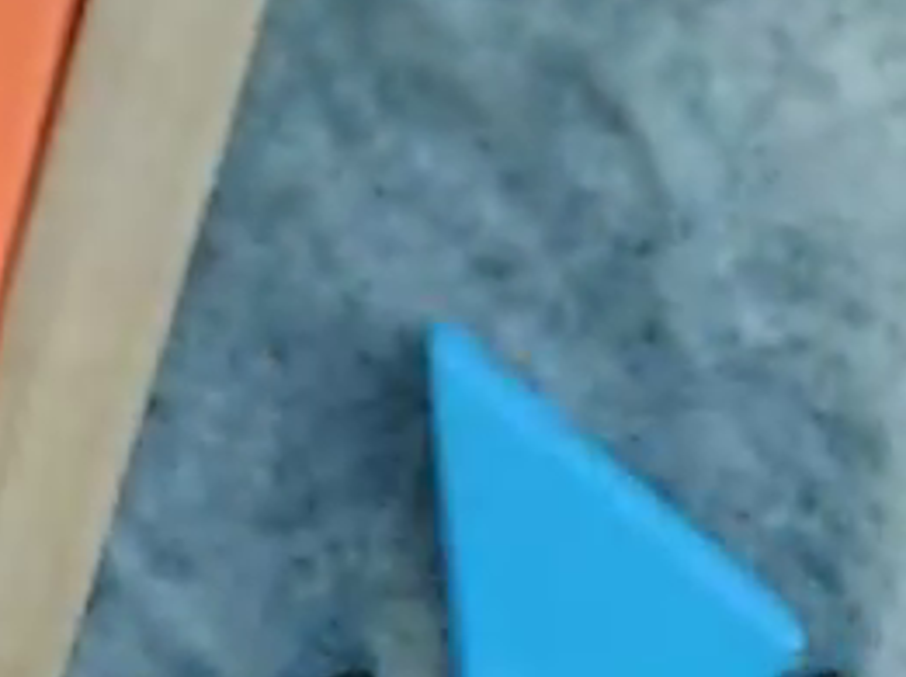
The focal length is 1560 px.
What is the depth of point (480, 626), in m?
0.109
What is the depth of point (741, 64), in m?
0.109
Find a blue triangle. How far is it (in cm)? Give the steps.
Position in the image: (577, 623)
Edge pixels: (451, 645), (793, 615)
Size in the image = √((793 − 451)² + (645 − 615)²) = 343 px
Actual size ≈ 2.5 cm
Depth = focal length × actual size ÷ size in the image = 1560 × 2.5 ÷ 343 = 11.4 cm
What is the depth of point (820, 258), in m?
0.112
